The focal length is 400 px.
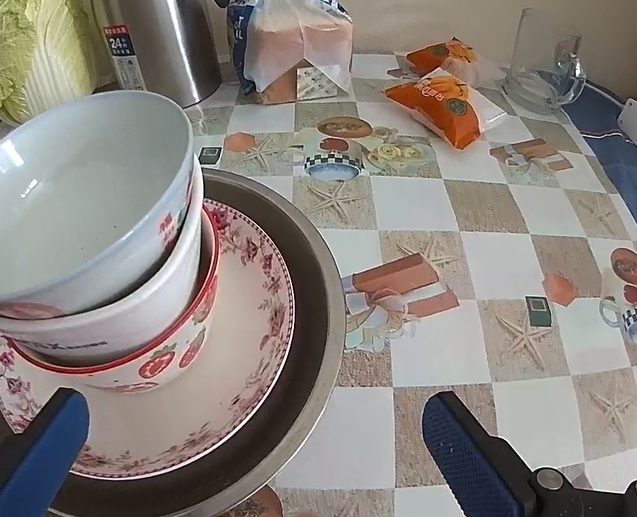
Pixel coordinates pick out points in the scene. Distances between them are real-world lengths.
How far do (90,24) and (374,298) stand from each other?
1.485 ft

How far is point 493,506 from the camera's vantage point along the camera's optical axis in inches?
2.67

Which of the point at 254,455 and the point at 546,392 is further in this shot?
the point at 546,392

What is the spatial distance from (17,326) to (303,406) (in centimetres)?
11.7

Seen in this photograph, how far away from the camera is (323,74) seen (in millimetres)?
383

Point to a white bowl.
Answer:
[141,317]

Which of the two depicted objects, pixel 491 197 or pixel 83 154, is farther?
pixel 491 197

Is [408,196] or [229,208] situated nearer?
[229,208]

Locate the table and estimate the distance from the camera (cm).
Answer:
(474, 258), 28.8 cm

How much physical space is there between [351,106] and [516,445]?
349 millimetres

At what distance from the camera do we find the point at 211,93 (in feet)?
1.42

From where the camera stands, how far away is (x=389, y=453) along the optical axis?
20.5 centimetres

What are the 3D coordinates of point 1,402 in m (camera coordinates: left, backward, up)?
(0.161, -0.150, -0.075)

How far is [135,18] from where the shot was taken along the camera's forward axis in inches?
12.65

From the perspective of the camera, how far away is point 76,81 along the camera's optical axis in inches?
14.82

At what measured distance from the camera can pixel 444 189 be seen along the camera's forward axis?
332 millimetres

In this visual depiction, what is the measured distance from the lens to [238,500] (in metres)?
0.14

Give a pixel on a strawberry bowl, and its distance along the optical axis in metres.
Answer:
(173, 362), 0.162 metres

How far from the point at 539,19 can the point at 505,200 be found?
263 mm

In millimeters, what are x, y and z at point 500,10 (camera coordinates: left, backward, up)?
(-269, -444, 343)

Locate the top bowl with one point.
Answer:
[62, 212]
